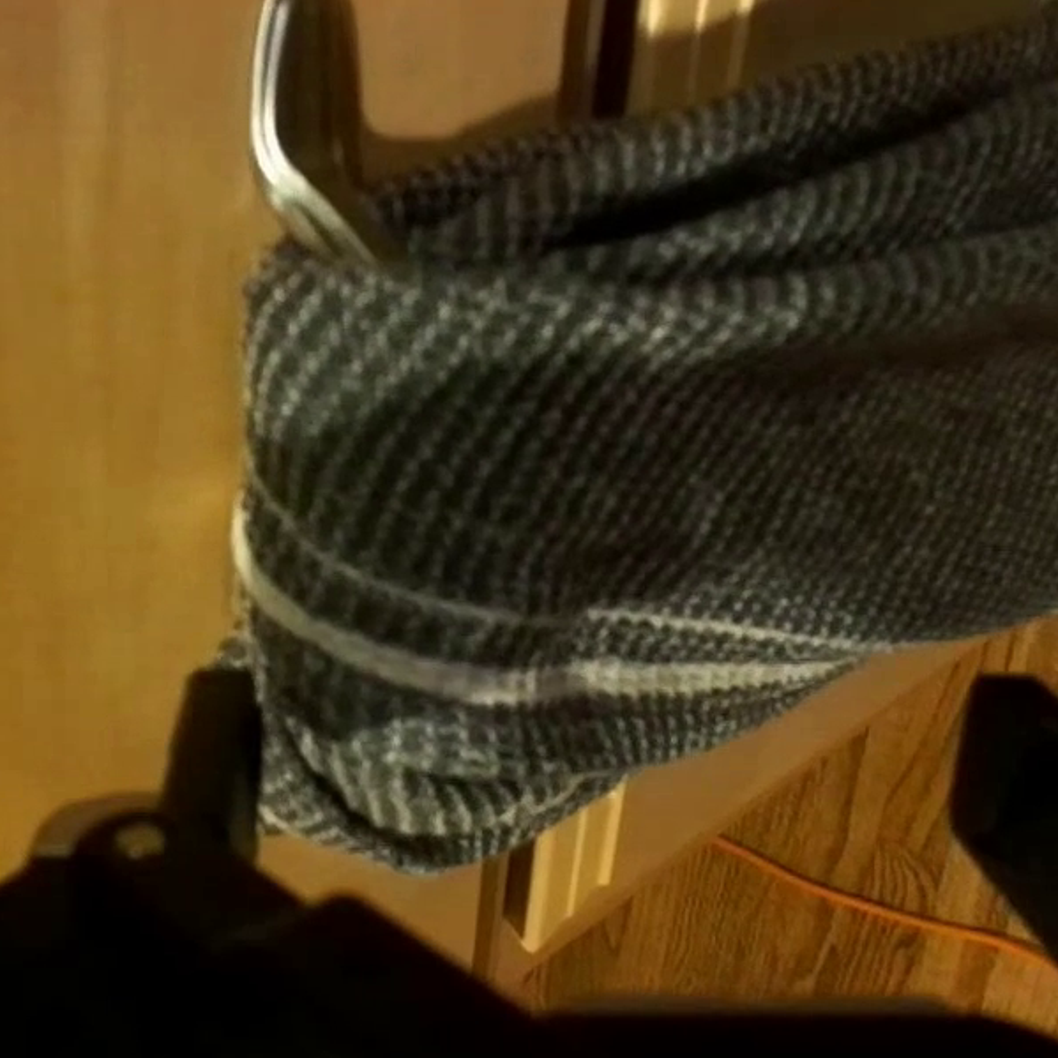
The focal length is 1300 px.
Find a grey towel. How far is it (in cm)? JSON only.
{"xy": [852, 361], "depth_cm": 17.8}
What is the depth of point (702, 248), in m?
0.167
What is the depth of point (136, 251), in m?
0.156
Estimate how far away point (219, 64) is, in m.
0.155
